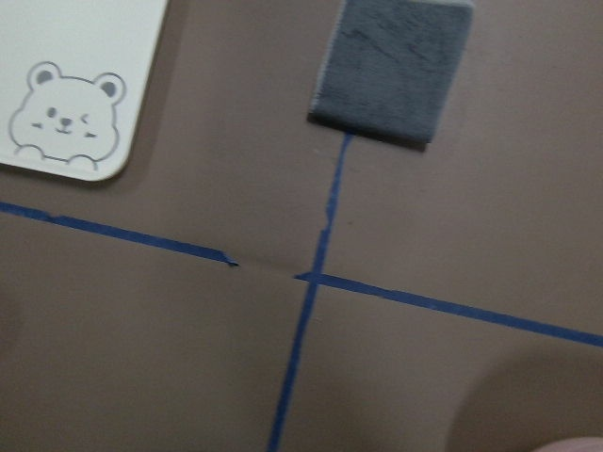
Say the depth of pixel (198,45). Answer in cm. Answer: approx. 43.1 centimeters
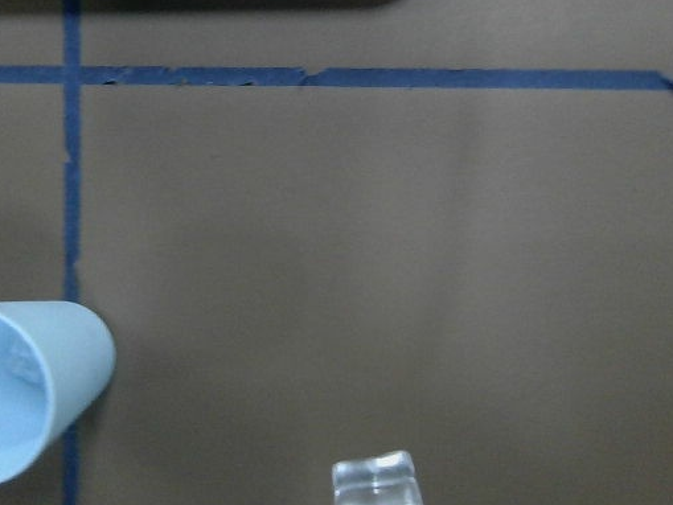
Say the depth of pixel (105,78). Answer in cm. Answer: approx. 32.5 centimeters
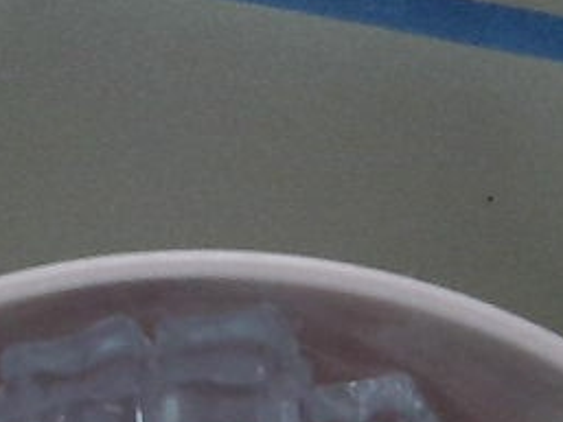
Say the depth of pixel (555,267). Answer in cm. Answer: approx. 23.9 centimeters
